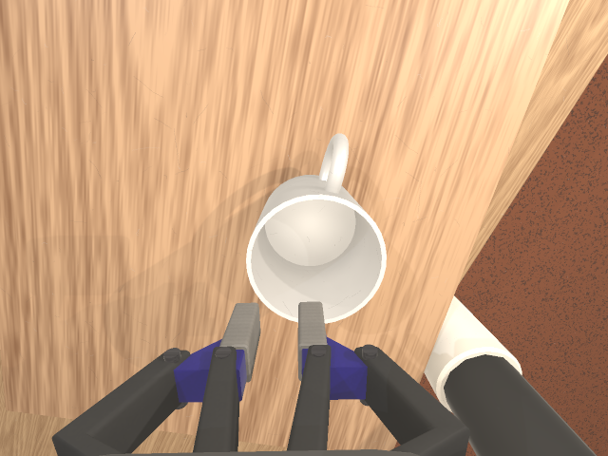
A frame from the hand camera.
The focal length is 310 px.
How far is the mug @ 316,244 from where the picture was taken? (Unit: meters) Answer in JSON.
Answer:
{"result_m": 0.28}
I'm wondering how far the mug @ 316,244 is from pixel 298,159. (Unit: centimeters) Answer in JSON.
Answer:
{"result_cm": 8}
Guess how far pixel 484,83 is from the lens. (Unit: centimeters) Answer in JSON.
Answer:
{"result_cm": 25}
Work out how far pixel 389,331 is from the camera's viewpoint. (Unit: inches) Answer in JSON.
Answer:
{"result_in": 13}
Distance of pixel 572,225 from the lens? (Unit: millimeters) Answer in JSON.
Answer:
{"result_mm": 1063}
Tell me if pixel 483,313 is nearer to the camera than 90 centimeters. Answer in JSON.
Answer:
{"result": false}
